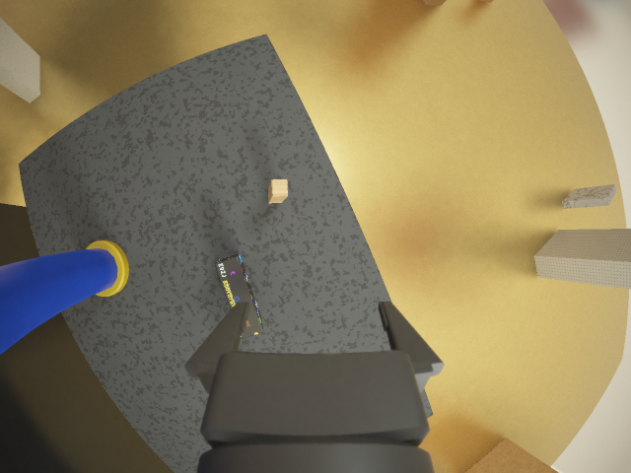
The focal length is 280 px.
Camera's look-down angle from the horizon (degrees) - 77 deg
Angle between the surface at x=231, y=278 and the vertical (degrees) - 90 deg
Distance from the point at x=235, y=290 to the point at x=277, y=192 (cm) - 13.8 centimeters
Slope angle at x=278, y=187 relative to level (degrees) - 0 deg
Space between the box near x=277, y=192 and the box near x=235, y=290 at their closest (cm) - 8.9 centimeters
